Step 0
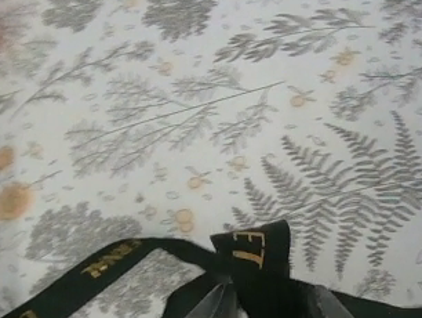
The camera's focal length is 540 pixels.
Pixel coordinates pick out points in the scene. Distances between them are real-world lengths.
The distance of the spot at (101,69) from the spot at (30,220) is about 0.125 metres.
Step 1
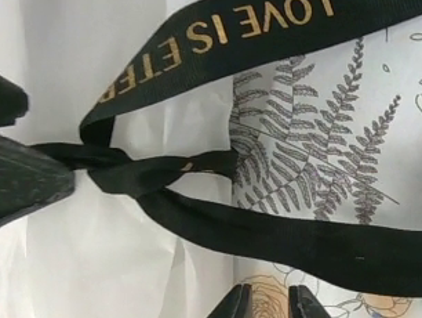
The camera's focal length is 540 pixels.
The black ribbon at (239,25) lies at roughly 0.171 metres from the camera.
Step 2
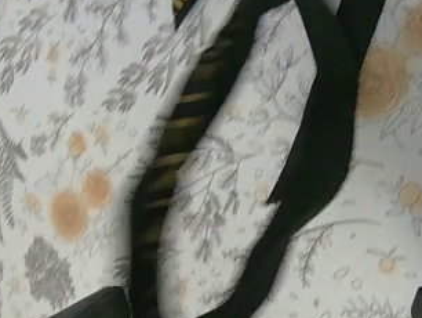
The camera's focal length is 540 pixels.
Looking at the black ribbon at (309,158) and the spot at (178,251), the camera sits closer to the black ribbon at (309,158).
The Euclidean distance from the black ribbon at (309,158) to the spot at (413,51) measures 0.082 metres.
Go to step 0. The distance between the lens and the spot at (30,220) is 0.407 metres.
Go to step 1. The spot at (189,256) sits 0.192 metres from the camera.
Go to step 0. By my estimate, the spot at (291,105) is 0.366 metres from the camera.
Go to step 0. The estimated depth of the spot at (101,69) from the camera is 0.437 metres.
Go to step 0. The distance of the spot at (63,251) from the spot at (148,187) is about 0.075 metres.
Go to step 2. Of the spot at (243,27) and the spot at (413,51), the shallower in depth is the spot at (413,51).
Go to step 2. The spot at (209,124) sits 0.360 metres from the camera.
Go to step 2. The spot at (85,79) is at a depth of 0.421 metres.
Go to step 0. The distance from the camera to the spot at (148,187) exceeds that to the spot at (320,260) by 0.063 metres.
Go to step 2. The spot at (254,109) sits 0.341 metres from the camera.
